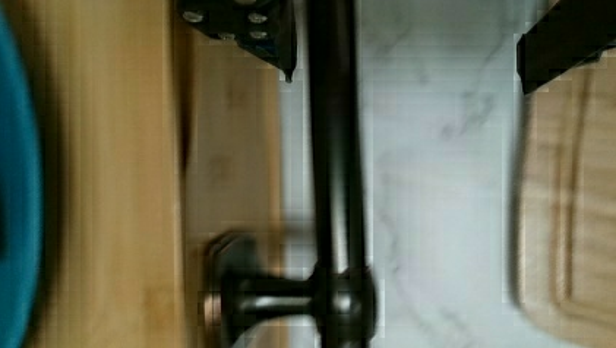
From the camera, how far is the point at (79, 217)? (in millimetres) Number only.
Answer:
154
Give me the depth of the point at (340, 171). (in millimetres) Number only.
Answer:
177
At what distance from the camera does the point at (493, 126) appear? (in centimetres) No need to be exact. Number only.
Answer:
25
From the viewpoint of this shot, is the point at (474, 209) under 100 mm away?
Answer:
no
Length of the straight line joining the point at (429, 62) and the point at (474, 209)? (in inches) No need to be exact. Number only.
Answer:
3
